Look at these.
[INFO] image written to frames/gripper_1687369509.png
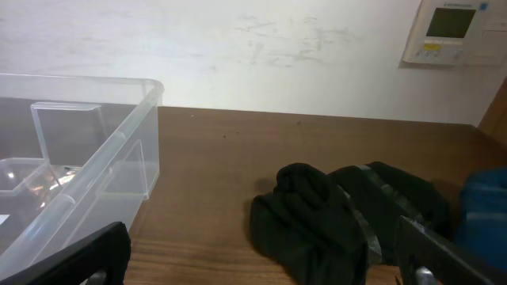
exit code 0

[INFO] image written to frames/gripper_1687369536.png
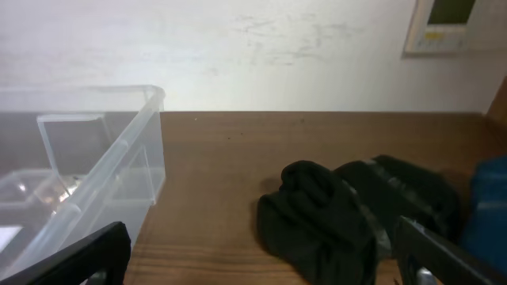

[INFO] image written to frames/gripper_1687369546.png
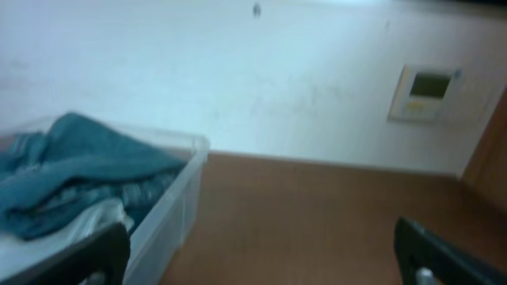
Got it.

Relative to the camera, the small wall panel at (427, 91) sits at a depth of 585mm.
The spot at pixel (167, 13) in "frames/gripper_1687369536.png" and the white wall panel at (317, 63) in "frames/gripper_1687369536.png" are 336mm apart.
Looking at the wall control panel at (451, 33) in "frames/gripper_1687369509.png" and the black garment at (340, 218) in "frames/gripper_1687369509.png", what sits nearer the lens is the black garment.
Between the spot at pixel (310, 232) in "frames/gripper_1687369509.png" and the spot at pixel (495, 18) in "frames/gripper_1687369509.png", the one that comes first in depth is the spot at pixel (310, 232) in "frames/gripper_1687369509.png".
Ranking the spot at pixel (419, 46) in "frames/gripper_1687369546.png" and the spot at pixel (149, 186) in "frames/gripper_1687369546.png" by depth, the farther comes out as the spot at pixel (419, 46) in "frames/gripper_1687369546.png".
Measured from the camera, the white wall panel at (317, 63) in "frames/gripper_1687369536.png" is 574mm away.
